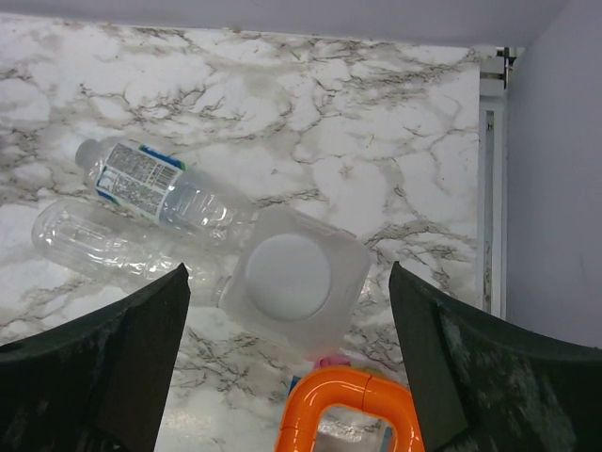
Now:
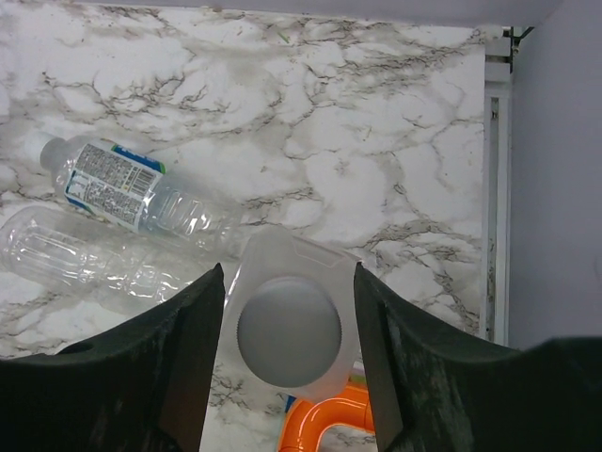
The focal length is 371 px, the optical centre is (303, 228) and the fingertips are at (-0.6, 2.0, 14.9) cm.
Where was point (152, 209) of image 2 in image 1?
[172, 202]
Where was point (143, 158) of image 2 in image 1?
[166, 157]
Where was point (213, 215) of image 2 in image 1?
[226, 208]
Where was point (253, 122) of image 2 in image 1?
[265, 130]
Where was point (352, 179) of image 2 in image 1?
[355, 182]
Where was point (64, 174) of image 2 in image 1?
[96, 170]
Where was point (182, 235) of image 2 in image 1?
[199, 226]
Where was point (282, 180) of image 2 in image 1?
[291, 182]
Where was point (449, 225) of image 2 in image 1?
[446, 226]
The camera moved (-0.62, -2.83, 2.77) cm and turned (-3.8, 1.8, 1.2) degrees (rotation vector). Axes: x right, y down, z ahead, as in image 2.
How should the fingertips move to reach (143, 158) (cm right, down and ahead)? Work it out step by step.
Same point in image 1: (166, 157)
Lens distortion: small
Corrected for the turn = (166, 157) rotated by (3.8, -1.8, -1.2) degrees = (149, 133)
Disparity in y = 133 - 158 = -25 px
Pixels from centre = 133 - 228 = -95 px
Depth = (focal length * move down - pixels from centre * move ahead) / disparity = (371 * (-2.83) - (-95) * 2.77) / (-25) = (-1049.93 - (-263.15)) / (-25) = -786.78 / (-25) = 31.5 cm
Right of the camera = (x - centre x) * depth / focal length = (143 - 303) * 31.5 / 371 = -13.6 cm
Down from the camera = (y - centre y) * depth / focal length = (158 - 228) * 31.5 / 371 = -5.9 cm
From the fingertips = (right, down, depth) - fingertips = (-13.6, -5.9, 31.5) - (-0.6, 2.0, 14.9) = (-13.0, -7.9, 16.6) cm
Between the fingers? no
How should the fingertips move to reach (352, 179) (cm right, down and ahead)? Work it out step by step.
Same point in image 1: (355, 182)
Lens distortion: small
Corrected for the turn = (355, 182) rotated by (3.8, -1.8, -1.2) degrees = (342, 156)
Disparity in y = 156 - 179 = -23 px
Pixels from centre = 156 - 228 = -72 px
Depth = (focal length * move down - pixels from centre * move ahead) / disparity = (371 * (-2.83) - (-72) * 2.77) / (-23) = (-1049.93 - (-199.44)) / (-23) = -850.49 / (-23) = 37.0 cm
Right of the camera = (x - centre x) * depth / focal length = (352 - 303) * 37.0 / 371 = 4.9 cm
Down from the camera = (y - centre y) * depth / focal length = (179 - 228) * 37.0 / 371 = -4.9 cm
From the fingertips = (right, down, depth) - fingertips = (4.9, -4.9, 37.0) - (-0.6, 2.0, 14.9) = (5.5, -6.9, 22.1) cm
Between the fingers? no
